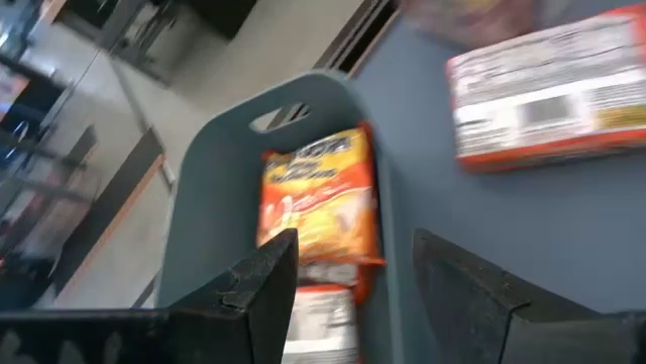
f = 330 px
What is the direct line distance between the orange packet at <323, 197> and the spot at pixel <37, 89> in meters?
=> 5.04 m
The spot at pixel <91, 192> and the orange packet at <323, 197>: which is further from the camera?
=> the spot at pixel <91, 192>
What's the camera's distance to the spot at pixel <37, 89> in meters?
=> 3.82 m
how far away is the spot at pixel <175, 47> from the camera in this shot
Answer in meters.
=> 2.78 m
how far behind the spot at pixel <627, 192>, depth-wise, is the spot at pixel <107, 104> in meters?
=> 2.96 m
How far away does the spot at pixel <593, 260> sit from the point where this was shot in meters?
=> 0.21 m
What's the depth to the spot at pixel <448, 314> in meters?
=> 0.08 m
